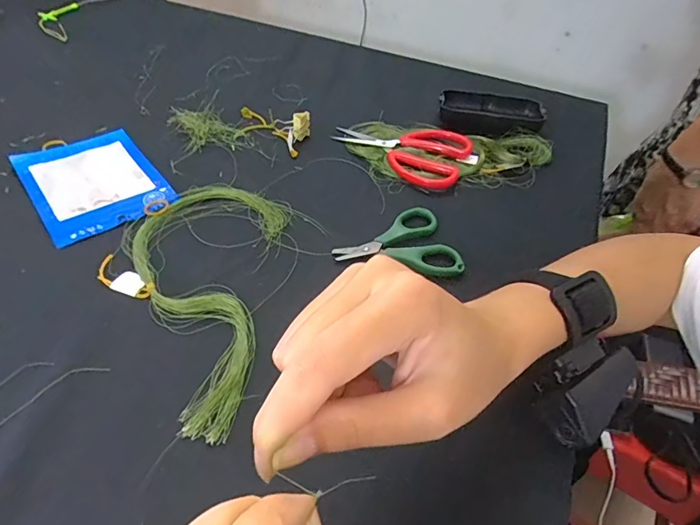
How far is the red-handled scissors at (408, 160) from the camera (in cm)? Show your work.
Edge pixels: (332, 139), (472, 142)
Actual span across the view ≈ 14.6 cm
Span in the image = √((472 - 332)² + (142 - 139)²) = 140 px
Focal length ≈ 460 px
Depth = focal length × actual span / span in the image = 460 × 14.6 / 140 = 48.0 cm
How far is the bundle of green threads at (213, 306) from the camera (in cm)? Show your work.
Edge pixels: (247, 190), (181, 436)
Actual span across the view ≈ 18.3 cm
Span in the image = √((247 - 181)² + (436 - 190)²) = 255 px
Depth = focal length × actual span / span in the image = 460 × 18.3 / 255 = 33.0 cm
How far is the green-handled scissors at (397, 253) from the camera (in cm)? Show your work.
Edge pixels: (332, 249), (463, 272)
Actual span across the view ≈ 11.0 cm
Span in the image = √((463 - 332)² + (272 - 249)²) = 133 px
Depth = focal length × actual span / span in the image = 460 × 11.0 / 133 = 38.0 cm
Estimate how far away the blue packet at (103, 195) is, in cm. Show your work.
Edge pixels: (33, 206), (149, 161)
Actual span across the view ≈ 11.1 cm
Span in the image = √((149 - 33)² + (206 - 161)²) = 124 px
Depth = focal length × actual span / span in the image = 460 × 11.1 / 124 = 41.2 cm
